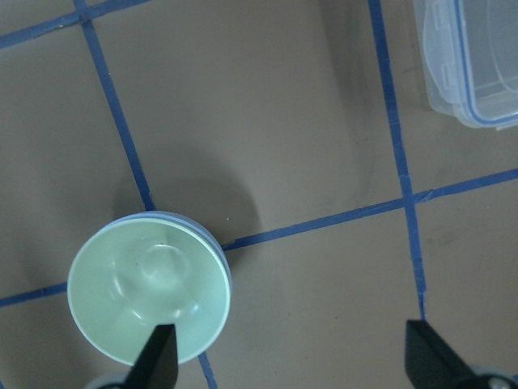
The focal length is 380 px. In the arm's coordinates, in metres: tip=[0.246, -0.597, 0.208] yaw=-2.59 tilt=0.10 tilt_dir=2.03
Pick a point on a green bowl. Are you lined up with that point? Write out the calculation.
Green bowl: at (154, 269)
Spot straight below the gripper: (276, 210)
Error right in the image ≈ -0.123 m
Error up in the image ≈ -0.055 m
Image right, in the arm's axes = (cos(yaw), sin(yaw)) = (cos(-2.59), sin(-2.59)) = (-0.852, -0.524)
Image up, in the arm's axes = (-sin(yaw), cos(yaw)) = (0.524, -0.852)
Move = error right · image right + error up · image up = -0.123 · (-0.852, -0.524) + (-0.055) · (0.524, -0.852) = (0.076, 0.111) m
New position = tip + move = (0.246, -0.597) + (0.076, 0.111) = (0.322, -0.486) m
Length of the move = √(0.076² + 0.111²) = 0.135 m
Lined up (within 0.02 m)? 0.135 ≥ 0.02, so no
